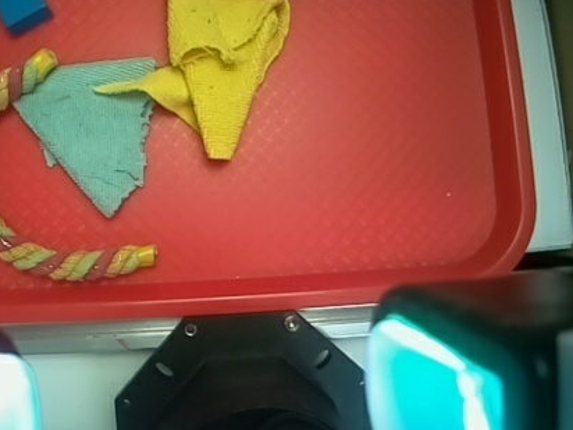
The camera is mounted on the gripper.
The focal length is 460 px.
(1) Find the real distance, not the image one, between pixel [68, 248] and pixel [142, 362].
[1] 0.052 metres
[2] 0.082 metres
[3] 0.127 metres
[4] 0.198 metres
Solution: [2] 0.082 metres
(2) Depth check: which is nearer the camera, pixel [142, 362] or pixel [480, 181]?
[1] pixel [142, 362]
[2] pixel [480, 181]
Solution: [1] pixel [142, 362]
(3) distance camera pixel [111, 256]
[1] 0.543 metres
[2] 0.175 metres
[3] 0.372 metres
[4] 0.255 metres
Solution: [4] 0.255 metres
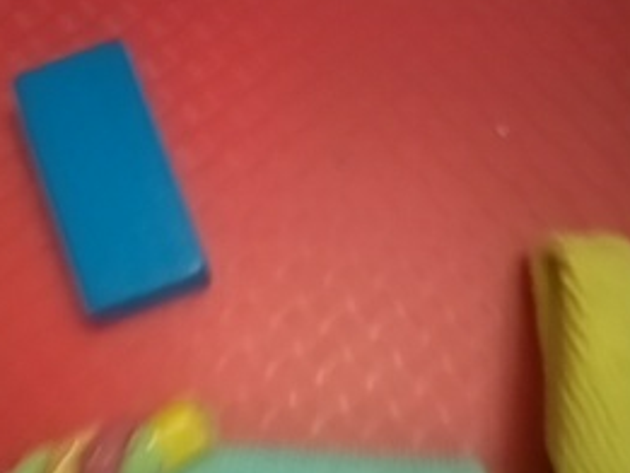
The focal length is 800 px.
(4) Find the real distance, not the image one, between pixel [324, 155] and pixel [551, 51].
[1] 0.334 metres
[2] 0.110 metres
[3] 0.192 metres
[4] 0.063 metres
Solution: [4] 0.063 metres
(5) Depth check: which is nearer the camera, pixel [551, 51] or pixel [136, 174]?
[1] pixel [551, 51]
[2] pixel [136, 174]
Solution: [2] pixel [136, 174]
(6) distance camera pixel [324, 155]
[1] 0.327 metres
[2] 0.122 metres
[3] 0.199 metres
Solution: [3] 0.199 metres
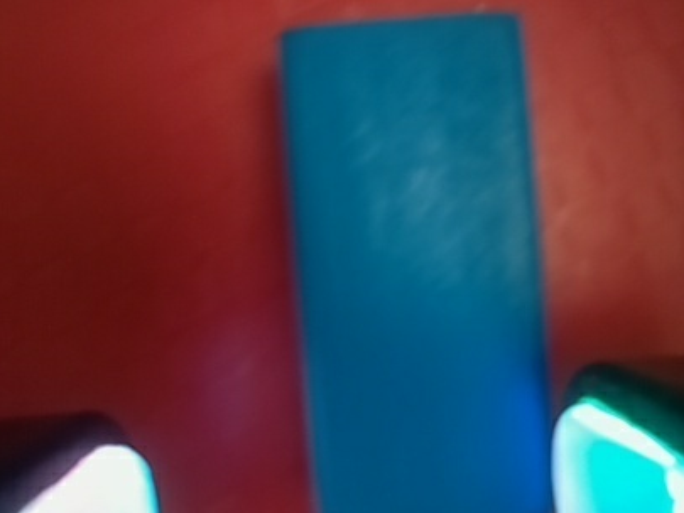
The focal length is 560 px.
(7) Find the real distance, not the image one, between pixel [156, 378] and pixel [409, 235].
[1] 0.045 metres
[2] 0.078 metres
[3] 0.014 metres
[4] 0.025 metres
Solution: [1] 0.045 metres
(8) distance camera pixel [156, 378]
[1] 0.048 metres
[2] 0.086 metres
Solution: [2] 0.086 metres
